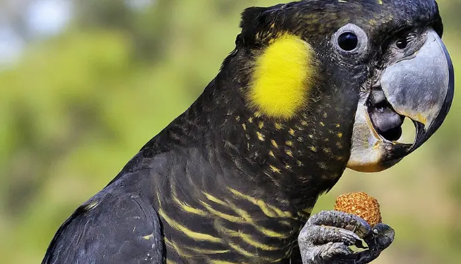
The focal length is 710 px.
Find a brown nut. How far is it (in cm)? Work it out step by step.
Position in the image: (359, 206)
Opposite edges: (336, 198), (380, 214)
Span in the image = √((380 - 336)² + (214 - 198)²) = 47 px
True span ≈ 2.0 cm
Depth = focal length × true span / span in the image = 710 × 2.0 / 47 = 30.2 cm
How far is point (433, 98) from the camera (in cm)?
29.0
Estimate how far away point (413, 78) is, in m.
0.288
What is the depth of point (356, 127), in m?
0.295
